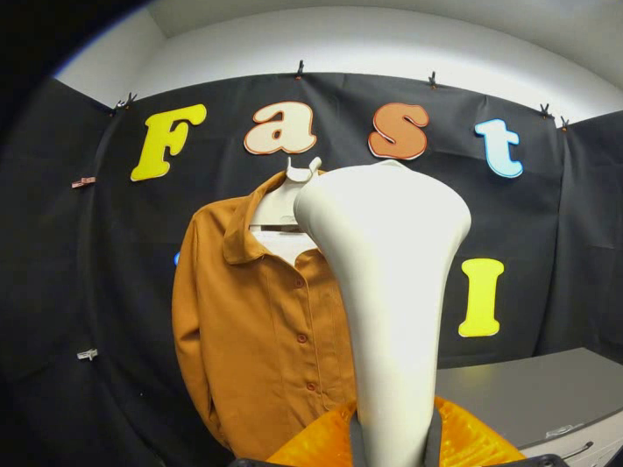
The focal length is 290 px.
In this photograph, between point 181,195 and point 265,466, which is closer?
point 265,466

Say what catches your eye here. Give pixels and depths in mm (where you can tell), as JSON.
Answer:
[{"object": "brown-orange button-up shirt", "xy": [252, 333], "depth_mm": 427}, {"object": "grey cabinet", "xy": [558, 405], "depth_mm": 247}, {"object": "white hanger", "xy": [286, 198]}, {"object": "cream-white garment steamer", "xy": [392, 298], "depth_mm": 96}]

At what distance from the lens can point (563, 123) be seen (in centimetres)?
82.1

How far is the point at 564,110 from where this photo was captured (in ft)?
2.763

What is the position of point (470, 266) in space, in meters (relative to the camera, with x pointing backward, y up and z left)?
(-0.832, -0.117, -0.517)

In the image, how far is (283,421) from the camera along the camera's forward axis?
392mm

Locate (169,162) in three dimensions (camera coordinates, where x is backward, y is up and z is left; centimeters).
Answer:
(-90.1, 29.8, 52.1)

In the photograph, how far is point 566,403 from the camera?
0.798ft

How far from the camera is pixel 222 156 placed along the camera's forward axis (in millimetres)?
900

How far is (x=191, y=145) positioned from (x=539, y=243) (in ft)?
4.331

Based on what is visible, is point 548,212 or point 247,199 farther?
point 548,212

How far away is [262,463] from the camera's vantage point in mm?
62

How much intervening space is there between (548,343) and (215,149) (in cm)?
148.1

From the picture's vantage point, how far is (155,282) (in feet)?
2.786

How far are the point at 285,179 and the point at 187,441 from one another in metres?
1.152

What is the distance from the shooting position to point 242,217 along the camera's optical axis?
1.464 ft

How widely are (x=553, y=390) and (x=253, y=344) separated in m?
0.545

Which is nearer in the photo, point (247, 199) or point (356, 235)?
point (356, 235)
